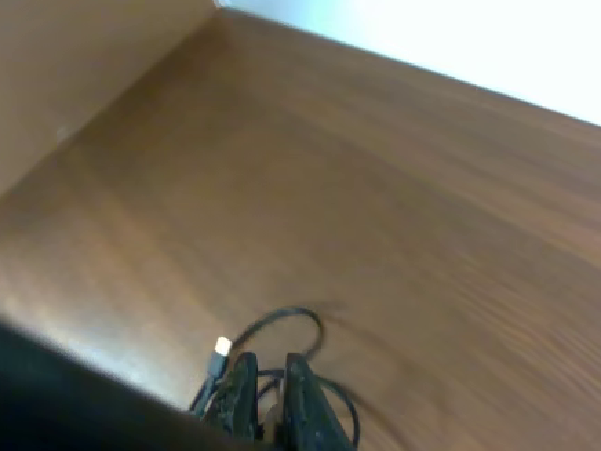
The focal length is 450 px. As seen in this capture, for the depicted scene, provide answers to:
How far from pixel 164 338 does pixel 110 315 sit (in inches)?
3.84

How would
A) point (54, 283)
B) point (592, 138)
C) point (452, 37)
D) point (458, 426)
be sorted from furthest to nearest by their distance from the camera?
point (54, 283)
point (452, 37)
point (592, 138)
point (458, 426)

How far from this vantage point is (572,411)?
1.166ft

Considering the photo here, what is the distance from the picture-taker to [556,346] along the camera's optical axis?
383mm

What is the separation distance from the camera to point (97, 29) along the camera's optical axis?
0.773m

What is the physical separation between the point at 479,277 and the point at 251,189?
0.988 feet

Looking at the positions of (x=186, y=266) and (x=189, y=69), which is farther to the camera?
(x=189, y=69)

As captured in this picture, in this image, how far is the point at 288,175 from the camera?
589 mm

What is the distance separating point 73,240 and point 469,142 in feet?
1.866

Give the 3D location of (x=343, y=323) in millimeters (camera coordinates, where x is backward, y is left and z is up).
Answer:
(-453, -43, -98)

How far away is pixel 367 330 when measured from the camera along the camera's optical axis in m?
0.442

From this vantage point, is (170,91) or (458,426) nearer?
(458,426)

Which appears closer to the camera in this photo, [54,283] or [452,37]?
[452,37]

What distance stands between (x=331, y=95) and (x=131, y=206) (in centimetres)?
33.8

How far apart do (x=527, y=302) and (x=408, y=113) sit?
27.9cm

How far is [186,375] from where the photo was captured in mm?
476

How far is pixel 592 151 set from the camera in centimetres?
46.9

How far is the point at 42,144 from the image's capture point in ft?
2.628

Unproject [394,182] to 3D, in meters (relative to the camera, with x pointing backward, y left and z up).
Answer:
(-0.528, -0.109, 0.050)

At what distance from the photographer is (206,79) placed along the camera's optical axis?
0.784 m

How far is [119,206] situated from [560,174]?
1.896 ft

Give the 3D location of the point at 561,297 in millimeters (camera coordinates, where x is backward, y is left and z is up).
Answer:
(-403, -227, -62)

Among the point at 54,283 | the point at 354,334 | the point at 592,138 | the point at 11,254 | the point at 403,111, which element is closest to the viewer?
the point at 354,334
